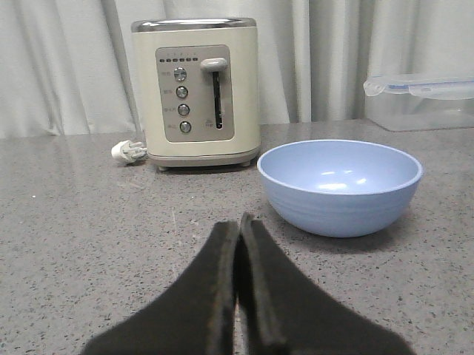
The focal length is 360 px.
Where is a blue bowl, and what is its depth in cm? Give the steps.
Location: (338, 199)
Endpoints: (264, 188), (415, 188)
Size in the image = 415 - 264 = 151 px
True size ≈ 11.3 cm
Depth = focal length · true size / size in the image = 360 · 11.3 / 151 = 26.9 cm
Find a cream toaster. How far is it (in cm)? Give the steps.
Location: (198, 72)
Endpoints: (140, 95), (258, 89)
Size in the image = √((258 - 140)² + (95 - 89)²) = 118 px
True size ≈ 14.1 cm
Depth = focal length · true size / size in the image = 360 · 14.1 / 118 = 43.0 cm
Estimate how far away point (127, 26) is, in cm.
63.2
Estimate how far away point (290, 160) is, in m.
0.367
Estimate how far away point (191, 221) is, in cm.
34.3
